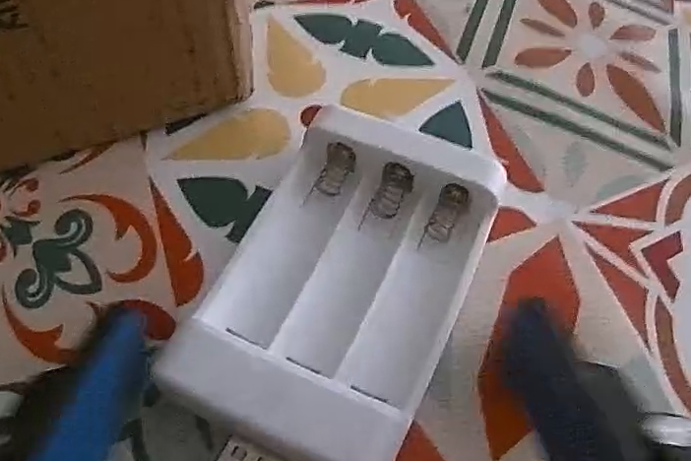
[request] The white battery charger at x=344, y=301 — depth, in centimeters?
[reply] 11.7 cm
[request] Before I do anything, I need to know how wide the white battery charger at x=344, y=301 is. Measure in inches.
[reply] 1.8 in
